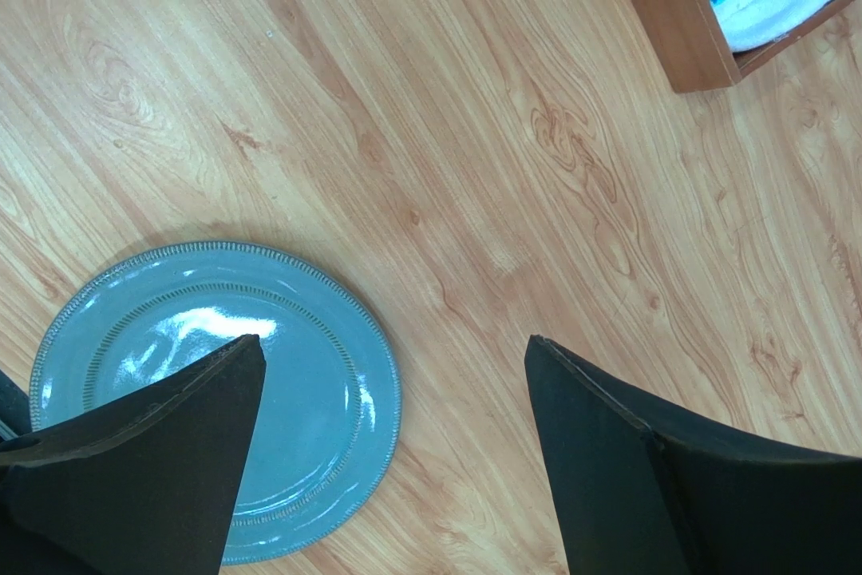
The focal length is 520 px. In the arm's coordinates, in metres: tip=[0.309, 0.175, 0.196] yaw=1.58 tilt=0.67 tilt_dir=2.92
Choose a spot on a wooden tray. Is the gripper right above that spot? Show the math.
Wooden tray: pixel (689, 48)
Spot straight below the gripper: (347, 249)
Gap right in the picture ≈ 0.194 m
Gap up in the picture ≈ 0.114 m
Picture right, in the arm's axes = (cos(yaw), sin(yaw)) = (cos(1.58), sin(1.58)) = (-0.009, 1.000)
Picture up, in the arm's axes = (-sin(yaw), cos(yaw)) = (-1.000, -0.009)
Move = gap right × picture right + gap up × picture up = 0.194 × (-0.009, 1.000) + 0.114 × (-1.000, -0.009) = (-0.116, 0.193) m
Target = tip + move = (0.309, 0.175) + (-0.116, 0.193) = (0.193, 0.368) m
Distance to move = √((-0.116)² + 0.193²) = 0.225 m
Lined up (within 0.02 m)? 0.225 ≥ 0.02, so no
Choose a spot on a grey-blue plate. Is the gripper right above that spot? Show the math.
Grey-blue plate: pixel (330, 317)
Spot straight below the gripper: (347, 249)
Gap right in the picture ≈ -0.012 m
Gap up in the picture ≈ -0.039 m
Picture right, in the arm's axes = (cos(yaw), sin(yaw)) = (cos(1.58), sin(1.58)) = (-0.009, 1.000)
Picture up, in the arm's axes = (-sin(yaw), cos(yaw)) = (-1.000, -0.009)
Move = gap right × picture right + gap up × picture up = -0.012 × (-0.009, 1.000) + (-0.039) × (-1.000, -0.009) = (0.039, -0.012) m
Target = tip + move = (0.309, 0.175) + (0.039, -0.012) = (0.348, 0.163) m
Distance to move = √(0.039² + (-0.012)²) = 0.041 m
Lined up (within 0.02 m)? 0.041 ≥ 0.02, so no
